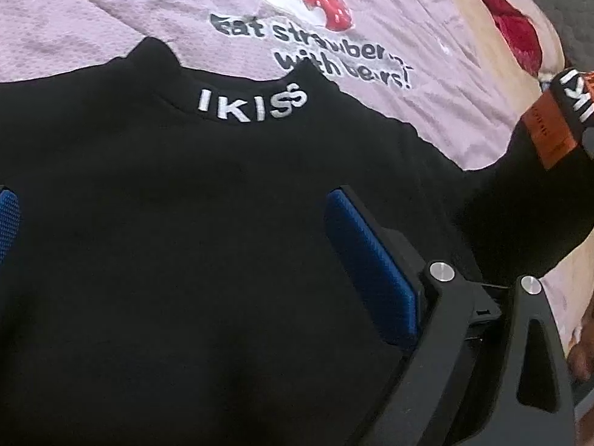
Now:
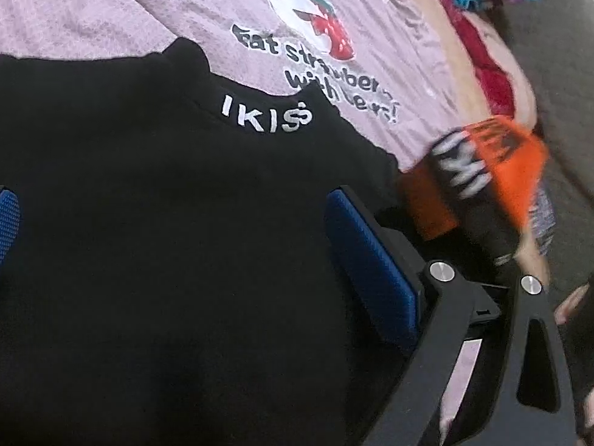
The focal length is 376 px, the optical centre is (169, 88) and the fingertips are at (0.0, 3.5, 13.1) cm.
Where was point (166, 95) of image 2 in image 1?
[135, 96]
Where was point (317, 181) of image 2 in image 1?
[317, 166]
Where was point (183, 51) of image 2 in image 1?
[149, 51]
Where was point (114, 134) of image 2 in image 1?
[79, 146]
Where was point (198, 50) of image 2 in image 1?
[165, 48]
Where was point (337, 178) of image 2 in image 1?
[340, 163]
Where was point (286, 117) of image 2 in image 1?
[274, 103]
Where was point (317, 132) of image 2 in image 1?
[313, 113]
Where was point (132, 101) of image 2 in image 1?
[96, 111]
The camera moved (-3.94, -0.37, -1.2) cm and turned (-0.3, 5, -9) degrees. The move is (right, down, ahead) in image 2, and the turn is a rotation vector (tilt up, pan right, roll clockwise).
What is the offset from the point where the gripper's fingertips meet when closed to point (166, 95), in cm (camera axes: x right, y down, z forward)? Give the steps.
Match in image 1: (135, 96)
Lens distortion: small
Corrected for the turn = (135, 96) rotated by (0.3, -5, 9) degrees = (101, 86)
Shift in x = 101 - 166 = -65 px
Pixels from centre = 101 - 169 = -68 px
Depth = (focal length * move right - pixels from centre * move ahead) / shift = (376 * (-3.94) - (-68) * (-1.2)) / (-65) = (-1481.44 - 81.6) / (-65) = -1563.04 / (-65) = 24.0 cm
Right of the camera = (x - centre x) * depth / focal length = (166 - 169) * 24.0 / 376 = -0.2 cm
Down from the camera = (y - centre y) * depth / focal length = (95 - 88) * 24.0 / 376 = 0.4 cm
Offset = (right, down, depth) - fingertips = (-0.2, 0.4, 24.0) - (0.0, 3.5, 13.1) = (-0.2, -3.1, 10.9) cm
Would the fingertips close on that exact spot? no
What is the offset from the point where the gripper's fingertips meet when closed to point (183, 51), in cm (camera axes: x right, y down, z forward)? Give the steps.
Match in image 1: (149, 51)
Lens distortion: small
Corrected for the turn = (149, 51) rotated by (0.3, -5, 9) degrees = (122, 43)
Shift in x = 122 - 183 = -61 px
Pixels from centre = 122 - 169 = -47 px
Depth = (focal length * move right - pixels from centre * move ahead) / shift = (376 * (-3.94) - (-47) * (-1.2)) / (-61) = (-1481.44 - 56.4) / (-61) = -1537.84 / (-61) = 25.2 cm
Right of the camera = (x - centre x) * depth / focal length = (183 - 169) * 25.2 / 376 = 0.9 cm
Down from the camera = (y - centre y) * depth / focal length = (51 - 88) * 25.2 / 376 = -2.5 cm
Offset = (right, down, depth) - fingertips = (0.9, -2.5, 25.2) - (0.0, 3.5, 13.1) = (0.9, -6.0, 12.1) cm
Would the fingertips close on that exact spot? no
